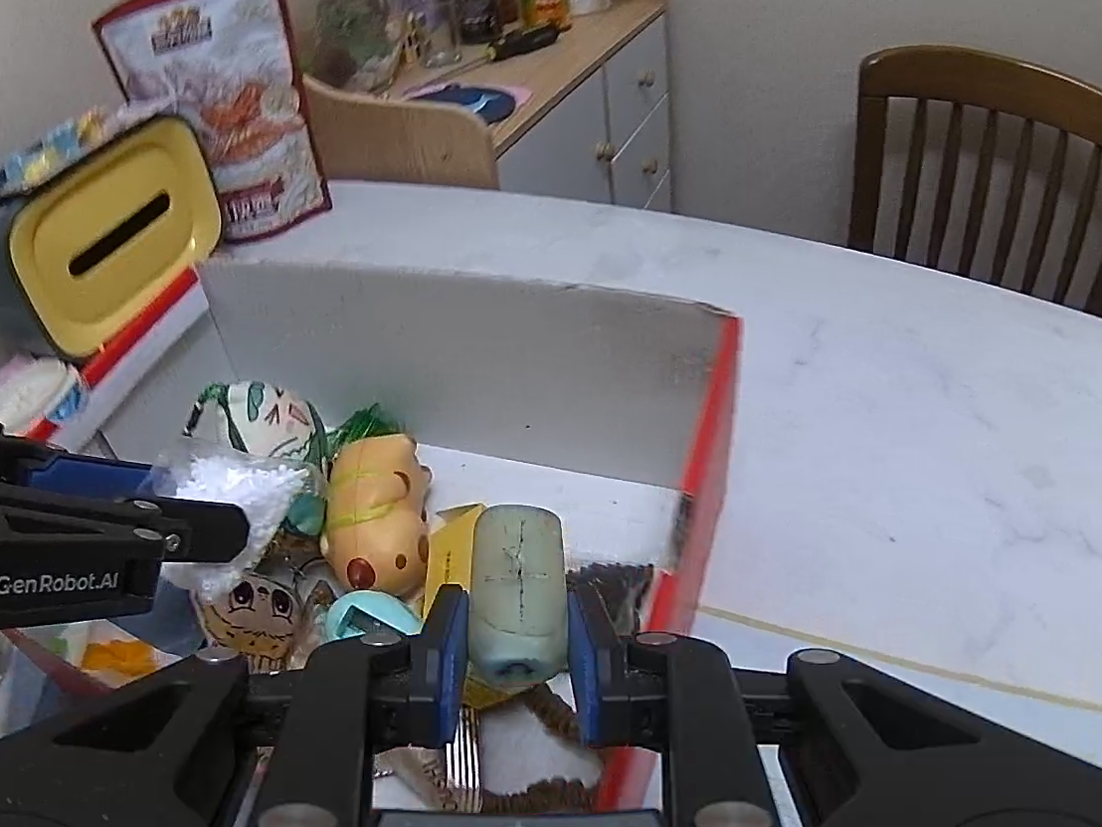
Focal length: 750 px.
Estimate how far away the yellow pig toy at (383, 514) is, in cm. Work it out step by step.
Actual span ≈ 4.5 cm
Opposite edges: (325, 509), (427, 519)
Span in the image = √((427 - 325)² + (519 - 509)²) = 102 px
Distance = focal length × actual span / span in the image = 750 × 4.5 / 102 = 33.1 cm
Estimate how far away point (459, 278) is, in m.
0.32
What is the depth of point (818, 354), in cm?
41.0
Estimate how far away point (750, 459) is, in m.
0.36
